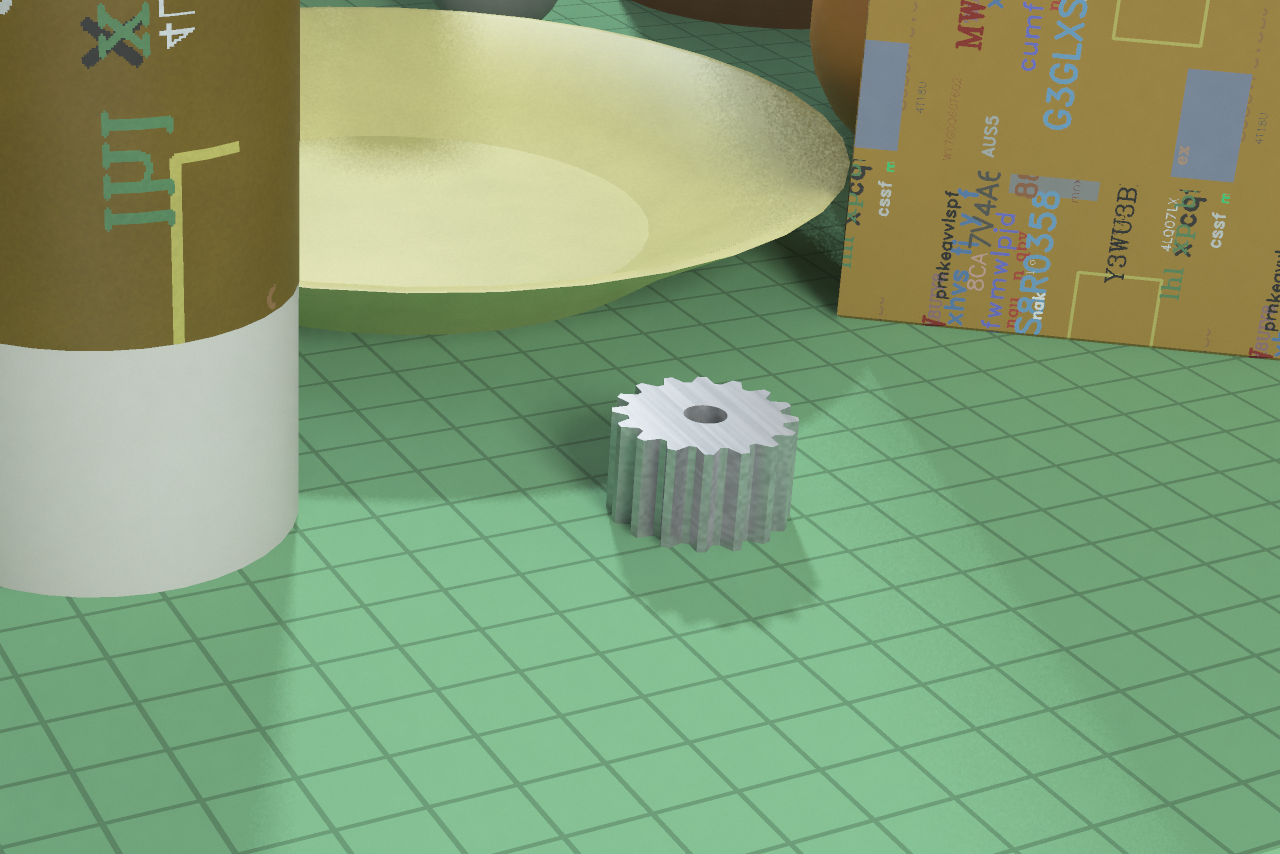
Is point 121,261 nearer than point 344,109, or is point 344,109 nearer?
point 121,261

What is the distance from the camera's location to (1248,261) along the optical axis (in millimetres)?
459

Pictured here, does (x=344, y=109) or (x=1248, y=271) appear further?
(x=344, y=109)

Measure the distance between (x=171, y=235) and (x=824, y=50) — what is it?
0.803ft

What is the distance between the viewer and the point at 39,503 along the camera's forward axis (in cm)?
34.7

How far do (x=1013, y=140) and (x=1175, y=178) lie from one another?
3.2 cm

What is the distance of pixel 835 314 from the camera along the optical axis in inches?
18.73

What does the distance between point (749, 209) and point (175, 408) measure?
0.174 metres

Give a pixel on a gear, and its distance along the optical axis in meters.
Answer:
[701,463], 0.373 meters

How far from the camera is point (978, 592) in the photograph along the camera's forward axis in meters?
0.372

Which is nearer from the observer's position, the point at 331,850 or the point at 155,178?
the point at 331,850

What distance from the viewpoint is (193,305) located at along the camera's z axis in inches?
13.39

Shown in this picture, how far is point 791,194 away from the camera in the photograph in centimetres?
48.2

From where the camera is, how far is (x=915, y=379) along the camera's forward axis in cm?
44.8

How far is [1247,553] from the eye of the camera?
0.390 meters

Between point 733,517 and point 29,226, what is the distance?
11.9 centimetres

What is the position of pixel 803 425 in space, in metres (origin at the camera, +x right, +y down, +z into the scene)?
(0.029, 0.000, 0.426)

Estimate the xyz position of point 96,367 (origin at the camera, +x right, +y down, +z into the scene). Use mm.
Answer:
(-78, -8, 338)
